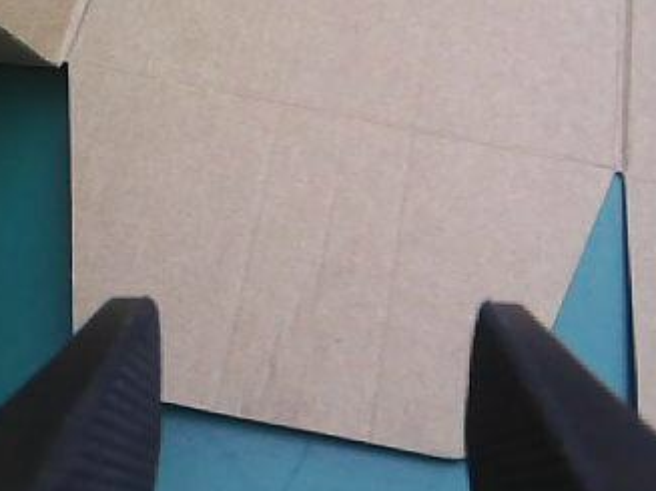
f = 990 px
Operator: How far away does point [472, 9] sit from the point where this was shot? No need to be exact.
Robot: 0.34 m
Operator: How far away does point [13, 387] sit from the point where this was shot? No need to be exact.
Robot: 0.29 m
Operator: How far away does point [159, 65] sit from the point where this was shot? No need to be exact.
Robot: 0.33 m
Operator: How far away does point [95, 391] sit from the point where this was shot? No need to be exact.
Robot: 0.10 m
